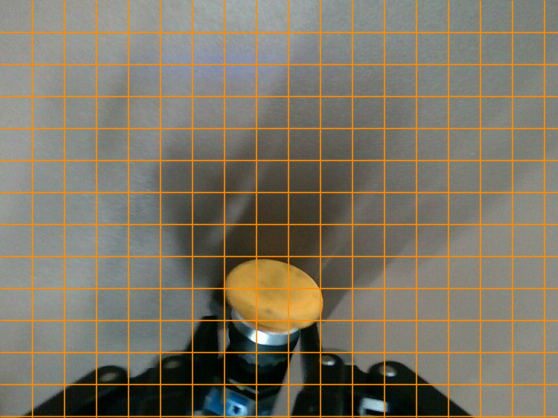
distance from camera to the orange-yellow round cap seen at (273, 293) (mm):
126
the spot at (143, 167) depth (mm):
126
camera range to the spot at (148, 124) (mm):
119
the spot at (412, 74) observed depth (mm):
116
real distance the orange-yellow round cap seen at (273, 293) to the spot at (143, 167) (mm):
68
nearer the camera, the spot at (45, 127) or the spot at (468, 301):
spot at (45, 127)
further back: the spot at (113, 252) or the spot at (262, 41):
spot at (113, 252)
